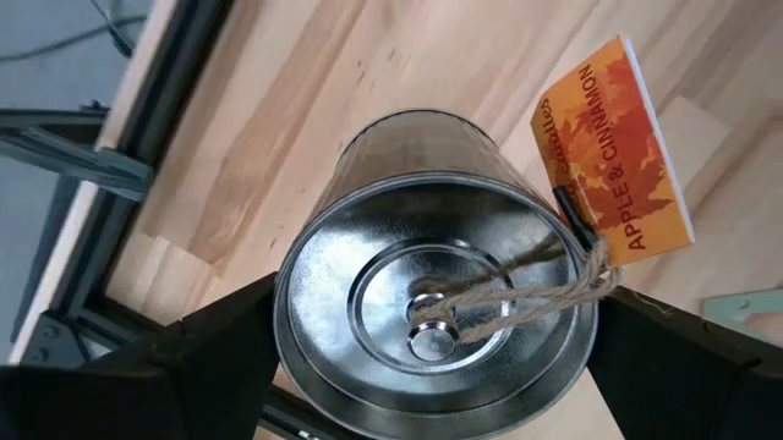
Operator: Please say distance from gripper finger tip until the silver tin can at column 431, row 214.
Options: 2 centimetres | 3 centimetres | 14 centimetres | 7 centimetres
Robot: 3 centimetres
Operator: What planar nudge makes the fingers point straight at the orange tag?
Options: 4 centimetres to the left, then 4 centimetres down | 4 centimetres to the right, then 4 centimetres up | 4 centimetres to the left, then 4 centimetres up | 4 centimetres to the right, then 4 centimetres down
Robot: 4 centimetres to the right, then 4 centimetres up
